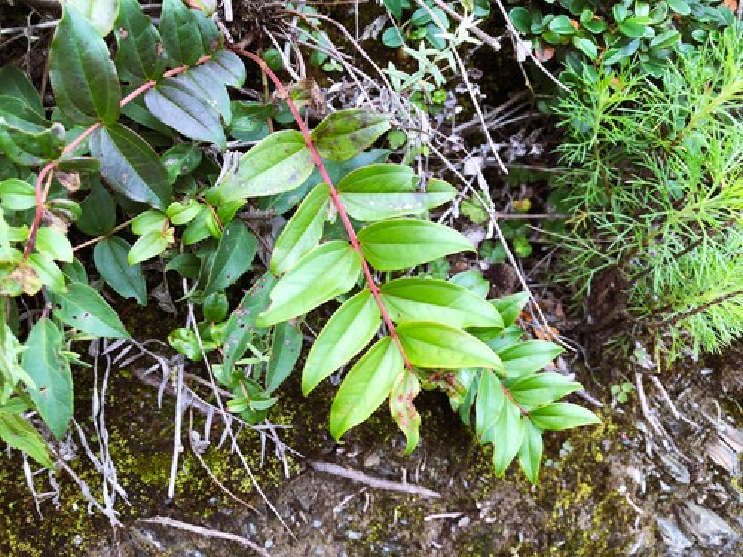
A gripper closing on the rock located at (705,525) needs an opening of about 0.9 inches.
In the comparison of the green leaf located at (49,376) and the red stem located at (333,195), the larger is the red stem.
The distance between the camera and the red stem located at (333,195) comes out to 20.2 inches.
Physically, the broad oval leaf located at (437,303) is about 2.4 inches in length.
